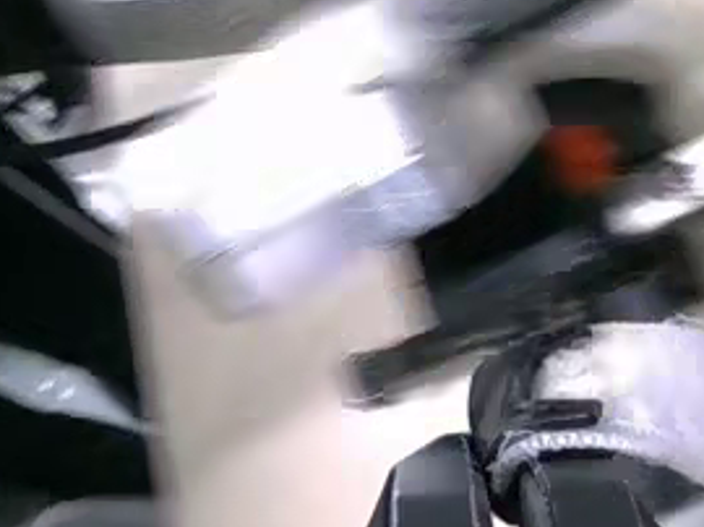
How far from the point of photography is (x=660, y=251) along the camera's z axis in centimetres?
21.5

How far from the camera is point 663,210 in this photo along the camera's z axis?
0.21m

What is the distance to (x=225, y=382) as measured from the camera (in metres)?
0.27

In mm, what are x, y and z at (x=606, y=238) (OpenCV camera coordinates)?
(54, -5, 214)

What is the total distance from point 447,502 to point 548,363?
0.02m

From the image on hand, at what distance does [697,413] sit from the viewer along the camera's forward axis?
0.293 ft

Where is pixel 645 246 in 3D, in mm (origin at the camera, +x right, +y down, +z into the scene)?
(63, -4, 214)

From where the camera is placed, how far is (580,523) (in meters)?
0.08

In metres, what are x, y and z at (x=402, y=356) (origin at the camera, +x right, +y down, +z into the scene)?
(0.012, 0.021, 0.226)

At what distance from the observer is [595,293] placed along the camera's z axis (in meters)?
0.22

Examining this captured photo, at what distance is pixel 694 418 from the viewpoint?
8.9 centimetres

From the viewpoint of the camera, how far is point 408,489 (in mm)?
83

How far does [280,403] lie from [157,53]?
92 mm

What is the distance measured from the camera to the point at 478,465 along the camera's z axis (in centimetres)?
9.0
